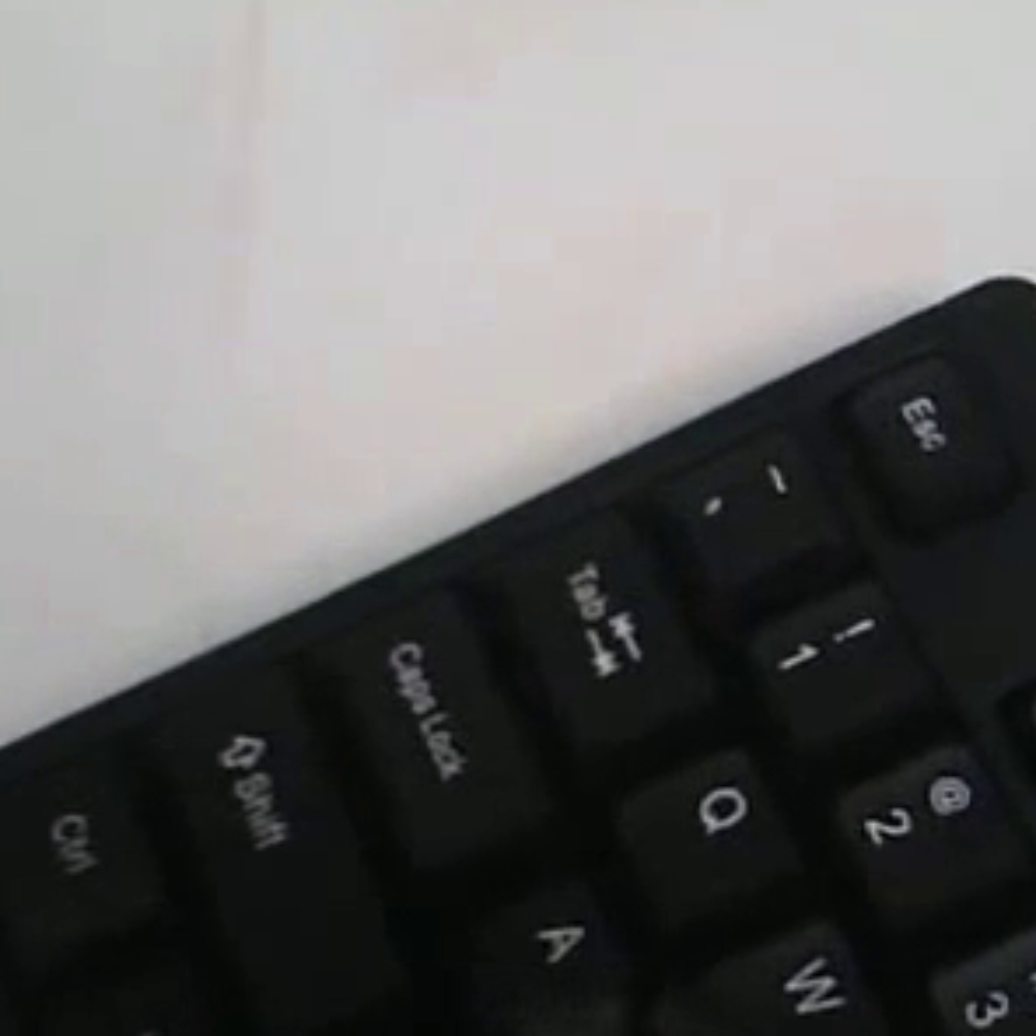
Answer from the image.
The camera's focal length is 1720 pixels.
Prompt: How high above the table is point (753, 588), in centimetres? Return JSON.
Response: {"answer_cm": 2.0}

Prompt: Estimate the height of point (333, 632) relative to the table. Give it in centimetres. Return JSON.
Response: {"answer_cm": 1.6}

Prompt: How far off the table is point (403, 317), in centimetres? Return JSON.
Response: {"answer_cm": 0.0}

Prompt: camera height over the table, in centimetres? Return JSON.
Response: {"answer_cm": 17.6}

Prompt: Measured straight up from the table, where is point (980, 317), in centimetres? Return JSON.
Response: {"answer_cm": 1.9}

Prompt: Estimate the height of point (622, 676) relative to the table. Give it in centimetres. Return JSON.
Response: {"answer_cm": 2.0}

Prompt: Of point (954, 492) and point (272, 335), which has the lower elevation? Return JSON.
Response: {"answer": "point (272, 335)"}

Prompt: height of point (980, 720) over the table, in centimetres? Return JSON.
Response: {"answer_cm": 2.0}

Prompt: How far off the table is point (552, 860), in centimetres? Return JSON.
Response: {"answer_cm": 1.9}

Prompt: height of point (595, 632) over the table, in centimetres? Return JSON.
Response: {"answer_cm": 2.0}

